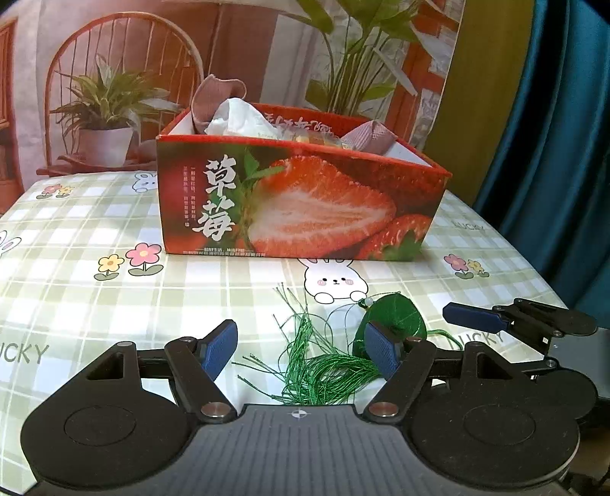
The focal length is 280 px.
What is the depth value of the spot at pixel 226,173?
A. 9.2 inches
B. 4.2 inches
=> A.
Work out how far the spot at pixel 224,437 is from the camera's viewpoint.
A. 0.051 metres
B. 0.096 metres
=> A.
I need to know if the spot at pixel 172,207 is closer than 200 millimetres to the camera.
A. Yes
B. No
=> B.
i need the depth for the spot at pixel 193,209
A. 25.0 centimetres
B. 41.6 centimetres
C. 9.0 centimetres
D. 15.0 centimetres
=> A.
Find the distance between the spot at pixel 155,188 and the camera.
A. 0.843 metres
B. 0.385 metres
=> B.
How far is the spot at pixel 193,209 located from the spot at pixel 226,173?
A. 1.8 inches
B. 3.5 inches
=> A.
